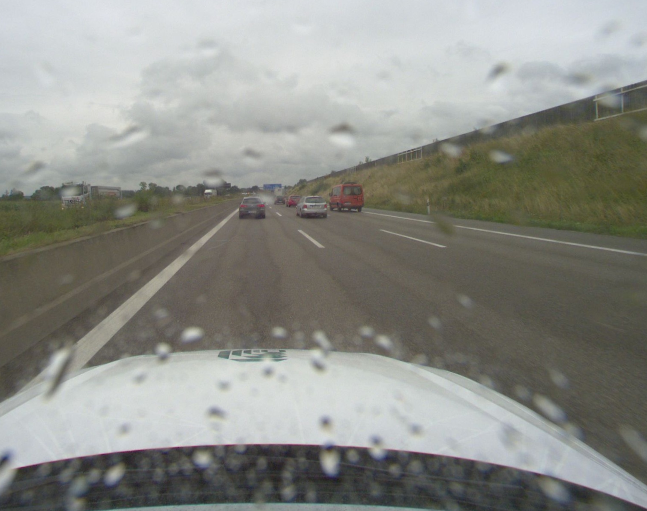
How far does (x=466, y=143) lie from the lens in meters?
52.1

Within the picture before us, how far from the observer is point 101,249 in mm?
6100

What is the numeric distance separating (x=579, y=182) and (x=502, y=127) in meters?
21.0

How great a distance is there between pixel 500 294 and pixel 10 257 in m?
6.64

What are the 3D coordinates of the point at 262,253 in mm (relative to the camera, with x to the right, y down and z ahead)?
(-1670, -56, 10840)

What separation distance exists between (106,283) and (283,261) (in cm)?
431

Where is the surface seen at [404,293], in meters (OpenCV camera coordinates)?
(1.15, 0.52, 6.84)

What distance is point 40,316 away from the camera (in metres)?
4.11

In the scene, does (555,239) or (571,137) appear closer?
(555,239)

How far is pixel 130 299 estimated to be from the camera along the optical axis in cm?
589

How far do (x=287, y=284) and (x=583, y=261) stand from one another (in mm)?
6896

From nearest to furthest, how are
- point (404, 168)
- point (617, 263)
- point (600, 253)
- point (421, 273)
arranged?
point (421, 273), point (617, 263), point (600, 253), point (404, 168)

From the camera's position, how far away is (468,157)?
149 feet

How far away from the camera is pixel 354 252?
11.5 m

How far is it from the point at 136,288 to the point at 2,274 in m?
3.02

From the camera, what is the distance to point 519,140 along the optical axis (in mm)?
39105

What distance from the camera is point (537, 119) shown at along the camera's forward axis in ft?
130

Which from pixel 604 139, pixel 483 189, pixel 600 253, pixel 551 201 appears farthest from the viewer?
pixel 483 189

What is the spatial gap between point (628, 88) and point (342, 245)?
94.3 ft

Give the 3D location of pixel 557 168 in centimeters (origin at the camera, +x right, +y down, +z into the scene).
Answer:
(1489, -589, 2997)

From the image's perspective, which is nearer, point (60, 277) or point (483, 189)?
point (60, 277)

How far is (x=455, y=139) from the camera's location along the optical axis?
54380 millimetres
